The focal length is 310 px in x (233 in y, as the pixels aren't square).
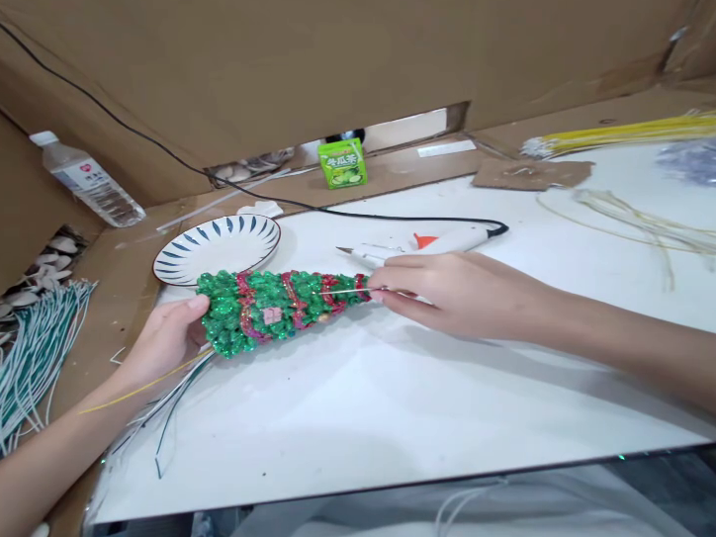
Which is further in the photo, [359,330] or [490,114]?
[490,114]

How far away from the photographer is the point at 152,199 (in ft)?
1.861

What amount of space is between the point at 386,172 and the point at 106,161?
0.497 m

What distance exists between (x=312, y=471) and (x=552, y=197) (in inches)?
17.16

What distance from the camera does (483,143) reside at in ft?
1.804

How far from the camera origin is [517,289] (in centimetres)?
20.4

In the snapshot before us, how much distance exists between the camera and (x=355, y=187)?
0.502 m

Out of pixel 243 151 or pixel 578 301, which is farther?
pixel 243 151

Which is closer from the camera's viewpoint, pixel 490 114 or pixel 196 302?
pixel 196 302

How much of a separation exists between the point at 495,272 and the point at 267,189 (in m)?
0.462

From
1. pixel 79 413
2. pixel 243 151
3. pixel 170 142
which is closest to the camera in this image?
pixel 79 413

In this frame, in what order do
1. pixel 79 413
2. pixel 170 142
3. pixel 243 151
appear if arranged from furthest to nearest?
pixel 243 151, pixel 170 142, pixel 79 413

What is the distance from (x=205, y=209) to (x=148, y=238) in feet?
0.391

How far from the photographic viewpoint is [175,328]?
207 millimetres

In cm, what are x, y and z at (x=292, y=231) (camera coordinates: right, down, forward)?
(-9.6, -7.0, 43.6)

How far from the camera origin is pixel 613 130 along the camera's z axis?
480 millimetres

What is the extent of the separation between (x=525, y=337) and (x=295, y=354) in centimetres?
17.8

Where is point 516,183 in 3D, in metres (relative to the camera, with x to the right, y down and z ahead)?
(0.200, -0.147, 0.436)

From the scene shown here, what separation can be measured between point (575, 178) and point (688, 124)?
194mm

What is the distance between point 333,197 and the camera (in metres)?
0.486

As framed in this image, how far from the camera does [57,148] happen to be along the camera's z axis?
0.401 m

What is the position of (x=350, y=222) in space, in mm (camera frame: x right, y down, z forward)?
(-13, -85, 432)

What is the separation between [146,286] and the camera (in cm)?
37.0
